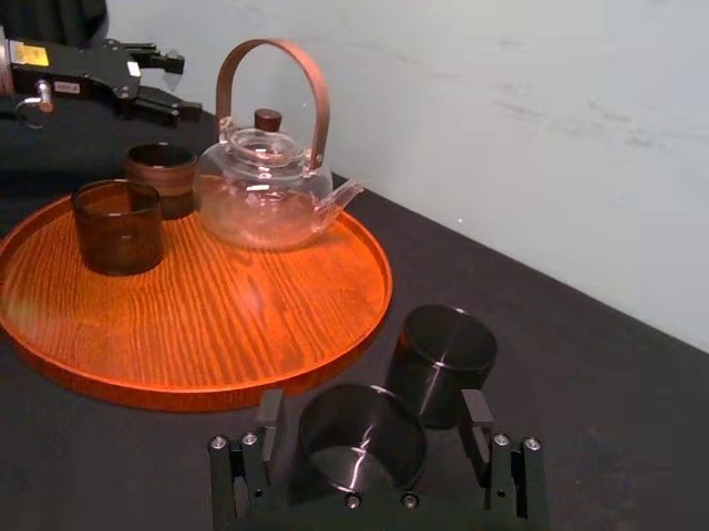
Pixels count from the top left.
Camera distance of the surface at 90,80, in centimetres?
38.0 cm
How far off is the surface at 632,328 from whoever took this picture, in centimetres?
45.0 cm
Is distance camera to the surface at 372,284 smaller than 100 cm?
yes
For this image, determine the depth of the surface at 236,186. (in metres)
0.407 m
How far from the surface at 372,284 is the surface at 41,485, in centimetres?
28.4 cm
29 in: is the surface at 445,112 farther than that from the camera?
no
